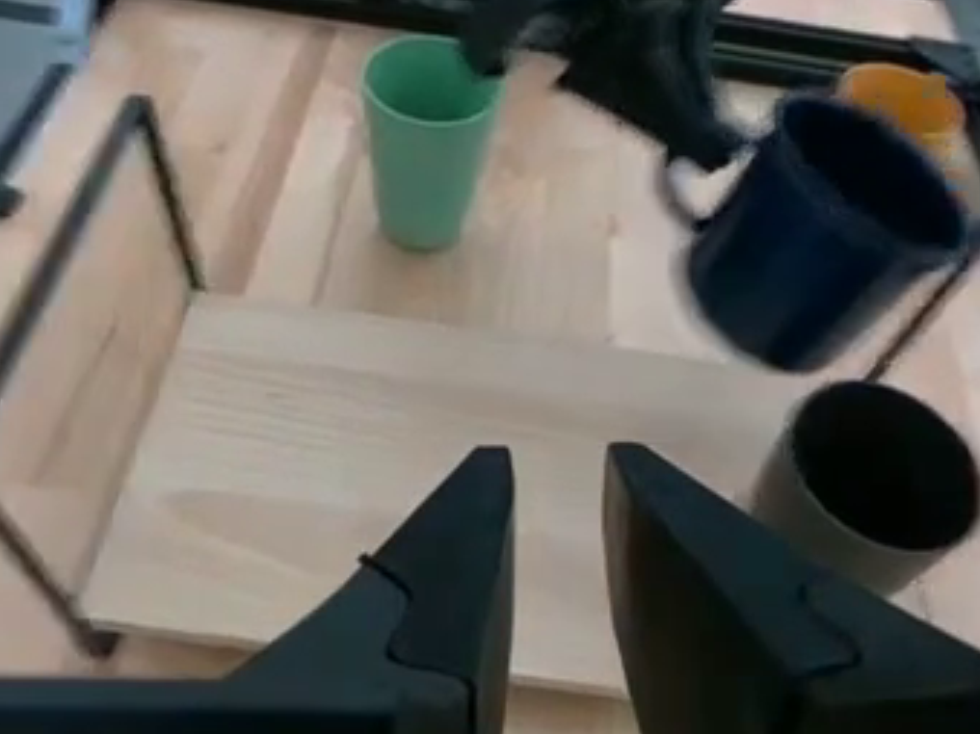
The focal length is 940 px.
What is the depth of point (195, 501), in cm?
45.5
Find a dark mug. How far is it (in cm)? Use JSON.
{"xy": [836, 221], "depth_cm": 35.8}
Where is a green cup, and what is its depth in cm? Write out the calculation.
Pixel: (432, 99)
Opposite edges: (395, 239), (443, 37)
Size in pixels = sqrt((443 - 395)^2 + (239 - 37)^2) = 208 px
Physical size ≈ 13.3 cm
Distance = focal length * physical size / size in pixels = 940 * 13.3 / 208 = 60.1 cm
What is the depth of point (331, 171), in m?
0.677
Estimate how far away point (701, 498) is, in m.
0.089
